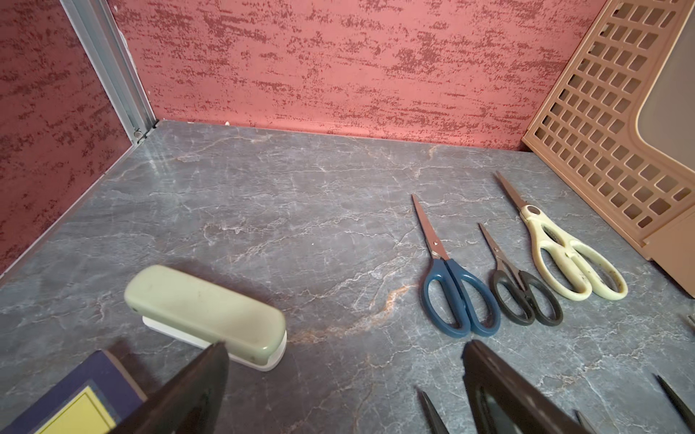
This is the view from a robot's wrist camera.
**Give the along-axis distance from the fingertip plane to the scissors at 445,272.**
12.0 centimeters

**What lateral offset separates the scissors at 445,272 from the gripper's fingertips?**
Right: 9.5 centimeters

